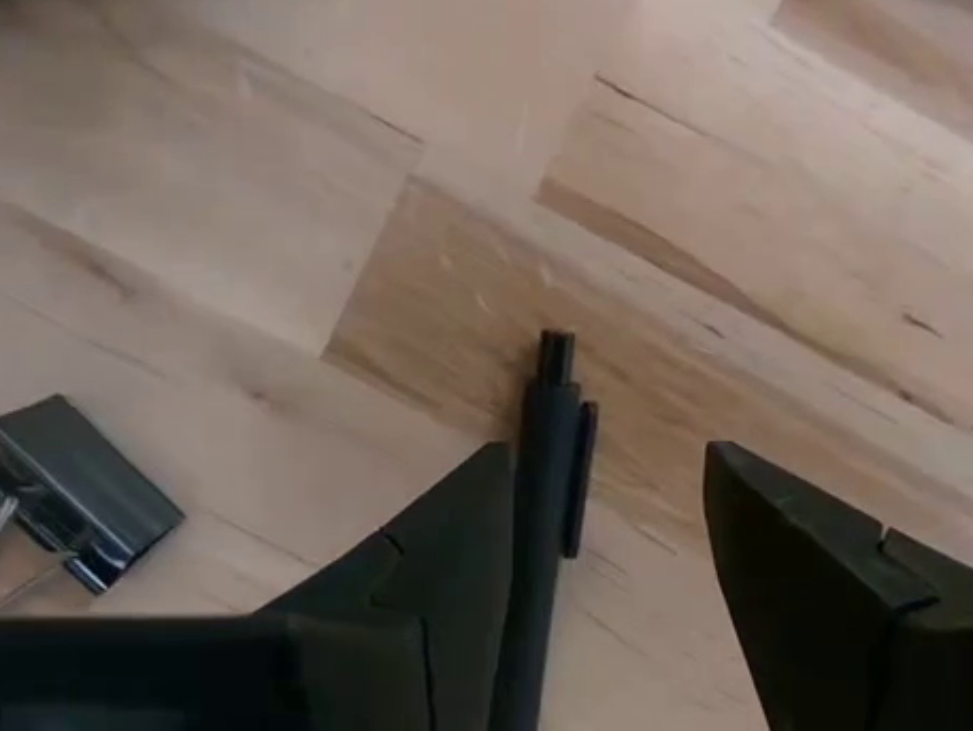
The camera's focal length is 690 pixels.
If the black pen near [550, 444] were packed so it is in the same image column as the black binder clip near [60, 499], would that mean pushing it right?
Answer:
No.
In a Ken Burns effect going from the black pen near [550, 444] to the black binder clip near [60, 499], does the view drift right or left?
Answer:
Left.
